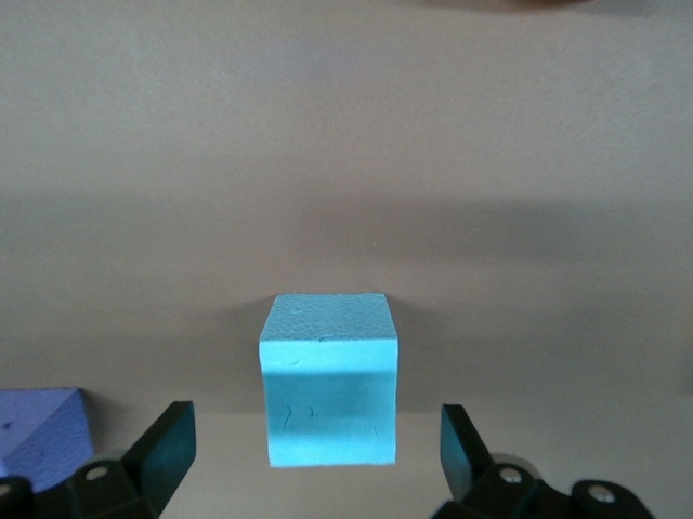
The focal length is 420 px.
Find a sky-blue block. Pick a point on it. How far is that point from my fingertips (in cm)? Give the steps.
Where the fingertips would meet: pixel (321, 413), depth ~ 16.4 cm
Sky-blue block: pixel (328, 345), depth ~ 17.7 cm
Forward = object depth - fingertip depth = 17.7 - 16.4 = 1.3 cm
Right of the fingertips ~ 0.2 cm
Down from the fingertips ~ -2.4 cm
Total distance = sqrt(forward**2 + right**2 + down**2) = sqrt(1.3**2 + 0.2**2 + (-2.4)**2) = 2.7 cm
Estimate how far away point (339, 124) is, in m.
0.20
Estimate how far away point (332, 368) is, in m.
0.18
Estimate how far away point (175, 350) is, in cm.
23.5
